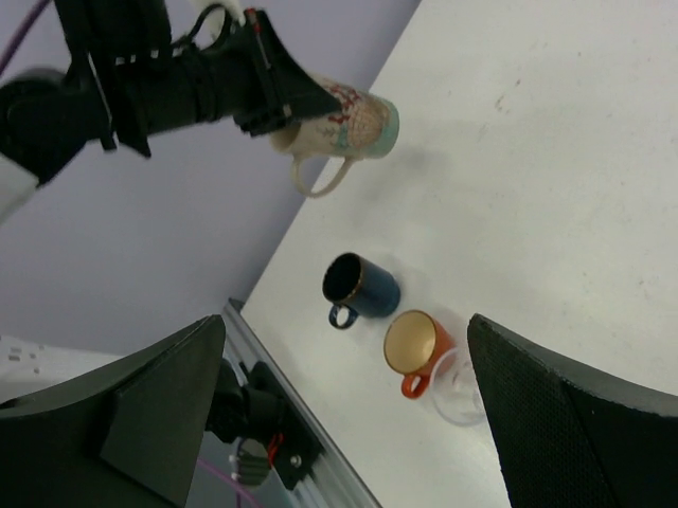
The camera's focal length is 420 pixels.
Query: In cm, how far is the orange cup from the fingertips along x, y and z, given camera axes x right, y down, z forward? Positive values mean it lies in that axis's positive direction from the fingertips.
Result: (6.8, 6.0, 25.5)
